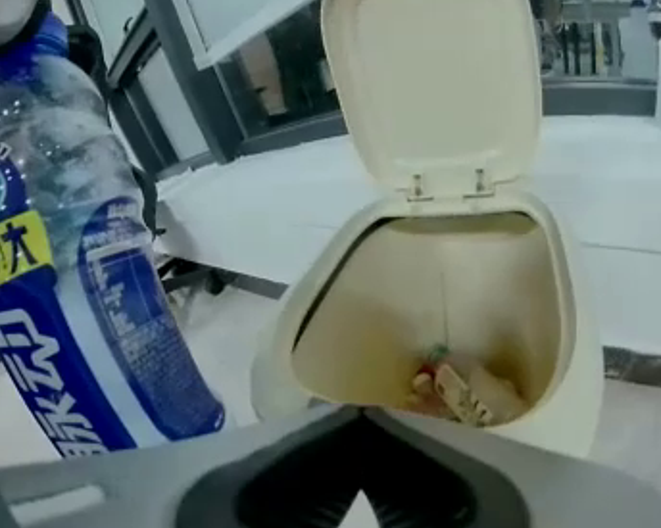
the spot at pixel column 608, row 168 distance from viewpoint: 23 centimeters
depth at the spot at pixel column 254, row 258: 83 centimeters
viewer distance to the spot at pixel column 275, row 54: 83 centimeters
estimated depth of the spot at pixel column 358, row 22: 23 centimeters
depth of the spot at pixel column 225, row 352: 89 centimeters
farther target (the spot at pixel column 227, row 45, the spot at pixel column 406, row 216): the spot at pixel column 227, row 45
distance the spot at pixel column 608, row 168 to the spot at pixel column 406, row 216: 25 centimeters
